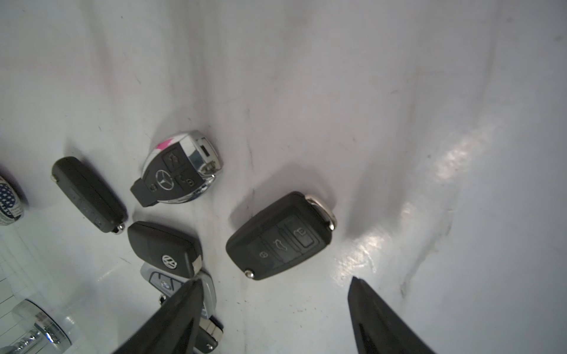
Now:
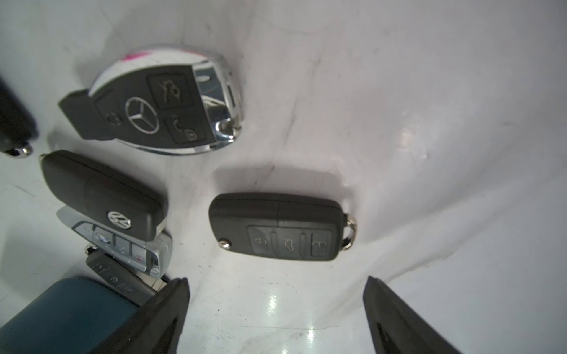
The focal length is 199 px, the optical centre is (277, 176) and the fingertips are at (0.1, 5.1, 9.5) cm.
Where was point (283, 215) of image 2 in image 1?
[262, 221]
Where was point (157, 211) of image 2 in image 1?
[191, 248]
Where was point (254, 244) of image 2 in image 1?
[261, 261]
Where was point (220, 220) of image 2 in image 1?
[234, 248]
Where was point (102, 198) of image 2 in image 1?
[157, 246]
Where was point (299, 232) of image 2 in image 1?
[276, 228]
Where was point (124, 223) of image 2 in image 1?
[172, 263]
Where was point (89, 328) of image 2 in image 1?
out of view
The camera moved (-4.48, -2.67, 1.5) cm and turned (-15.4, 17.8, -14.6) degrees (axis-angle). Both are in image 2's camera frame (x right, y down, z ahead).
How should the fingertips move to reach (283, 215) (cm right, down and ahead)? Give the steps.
In image 1: (262, 221)
Lens distortion: small
With the camera's turn undone = (262, 221) rotated by (15.4, -17.8, 14.6) degrees = (193, 155)
Disparity in x = 193 - 283 = -90 px
Pixels from centre = 193 - 277 = -84 px
Depth = (focal length * move right - pixels from centre * move ahead) / disparity = (199 * (-4.48) - (-84) * 1.5) / (-90) = (-891.52 - (-126)) / (-90) = -765.52 / (-90) = 8.5 cm
Right of the camera = (x - centre x) * depth / focal length = (283 - 277) * 8.5 / 199 = 0.3 cm
Down from the camera = (y - centre y) * depth / focal length = (215 - 176) * 8.5 / 199 = 1.7 cm
Offset = (right, down, depth) - fingertips = (0.3, 1.7, 8.5) - (0.1, 5.1, 9.5) = (0.2, -3.4, -1.0) cm
Between the fingers? no
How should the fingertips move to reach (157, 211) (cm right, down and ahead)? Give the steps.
In image 1: (191, 248)
Lens distortion: small
With the camera's turn undone = (191, 248) rotated by (15.4, -17.8, 14.6) degrees = (98, 165)
Disparity in x = 98 - 157 = -59 px
Pixels from centre = 98 - 277 = -179 px
Depth = (focal length * move right - pixels from centre * move ahead) / disparity = (199 * (-4.48) - (-179) * 1.5) / (-59) = (-891.52 - (-268.5)) / (-59) = -623.02 / (-59) = 10.6 cm
Right of the camera ≈ -6.4 cm
Down from the camera ≈ 1.7 cm
Offset = (right, down, depth) - fingertips = (-6.4, 1.7, 10.6) - (0.1, 5.1, 9.5) = (-6.5, -3.4, 1.1) cm
Between the fingers? no
